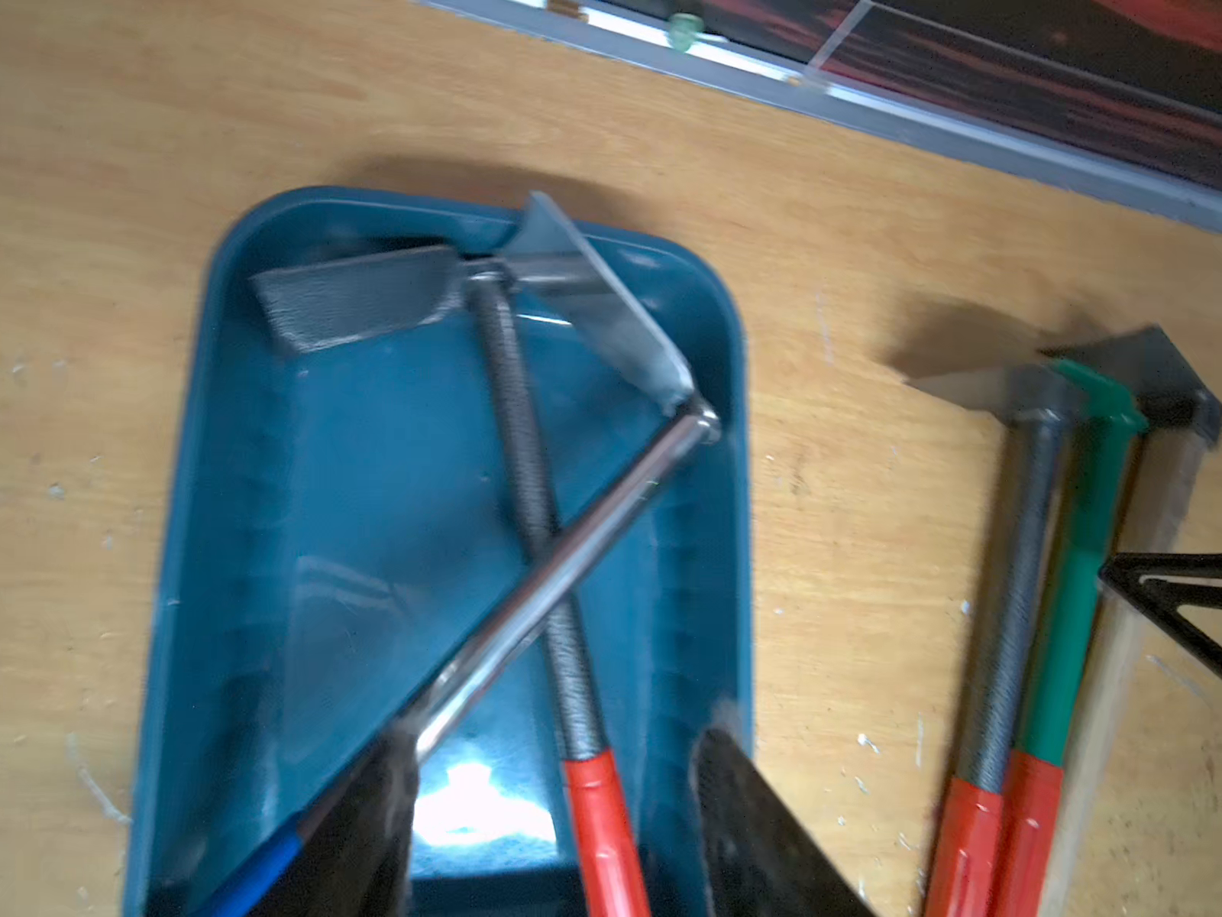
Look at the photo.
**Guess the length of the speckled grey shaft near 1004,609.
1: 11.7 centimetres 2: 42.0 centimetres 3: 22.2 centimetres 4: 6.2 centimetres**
3

